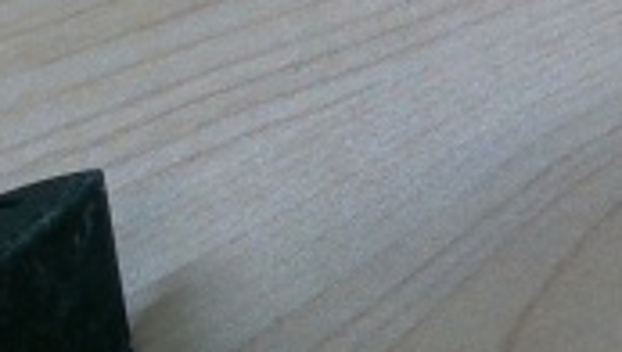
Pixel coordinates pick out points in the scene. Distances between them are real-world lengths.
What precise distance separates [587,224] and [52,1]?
8.6 centimetres

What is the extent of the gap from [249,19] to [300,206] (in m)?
0.031

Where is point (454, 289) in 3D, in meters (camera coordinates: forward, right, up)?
(0.097, 0.018, -0.014)

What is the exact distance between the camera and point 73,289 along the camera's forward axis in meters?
0.080

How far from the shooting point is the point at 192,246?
0.346 feet

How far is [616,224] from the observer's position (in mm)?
98

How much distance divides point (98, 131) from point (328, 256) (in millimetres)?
38

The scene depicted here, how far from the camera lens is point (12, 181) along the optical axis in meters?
0.113

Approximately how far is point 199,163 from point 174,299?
0.76 inches

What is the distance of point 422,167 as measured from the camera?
0.346 feet

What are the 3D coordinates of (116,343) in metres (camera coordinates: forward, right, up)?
(0.094, -0.022, -0.019)

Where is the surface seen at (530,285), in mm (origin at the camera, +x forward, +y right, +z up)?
(96, 28, -14)

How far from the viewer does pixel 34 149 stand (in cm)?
11.5

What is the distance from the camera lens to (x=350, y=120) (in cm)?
11.0

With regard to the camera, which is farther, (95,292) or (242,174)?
(242,174)

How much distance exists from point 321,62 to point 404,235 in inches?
1.15

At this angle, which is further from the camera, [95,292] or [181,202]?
[181,202]

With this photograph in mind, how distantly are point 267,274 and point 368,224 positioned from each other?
0.047ft

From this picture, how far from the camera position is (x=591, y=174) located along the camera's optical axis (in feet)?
0.332

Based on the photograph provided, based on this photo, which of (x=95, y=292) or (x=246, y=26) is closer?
(x=95, y=292)

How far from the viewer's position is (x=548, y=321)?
9.4 centimetres
